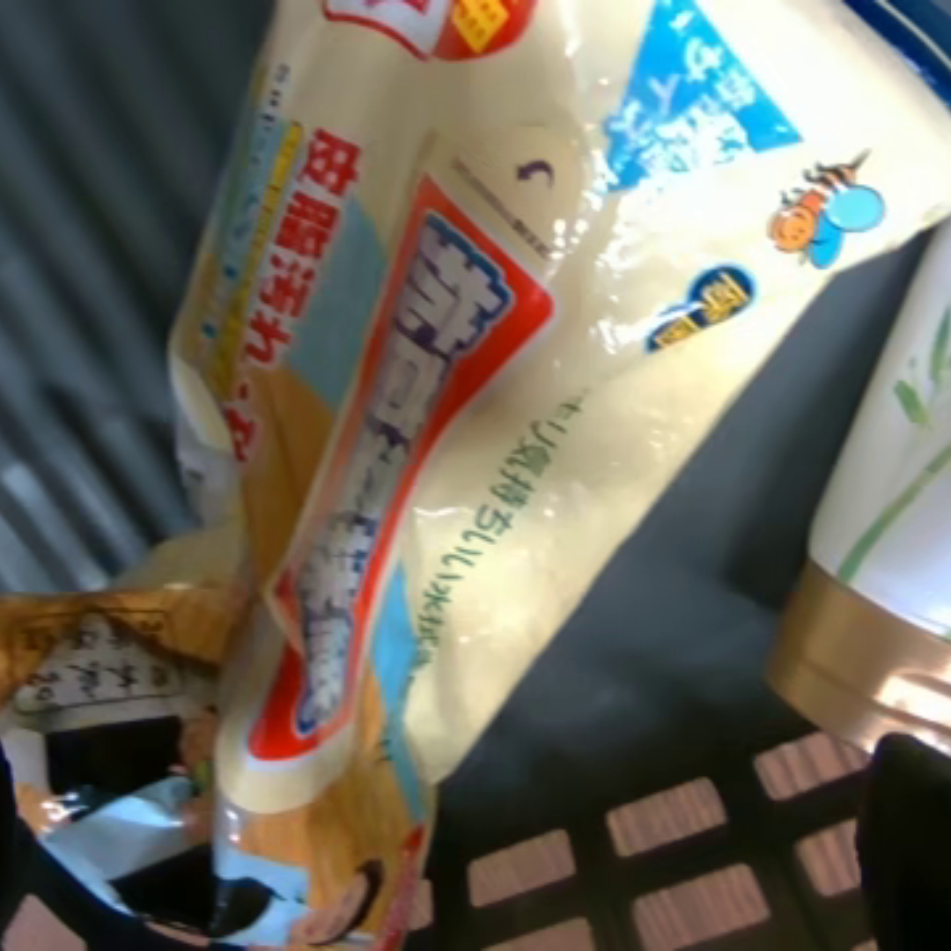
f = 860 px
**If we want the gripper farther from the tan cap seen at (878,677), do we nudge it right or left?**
left

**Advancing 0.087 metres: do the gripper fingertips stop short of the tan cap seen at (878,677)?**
No.

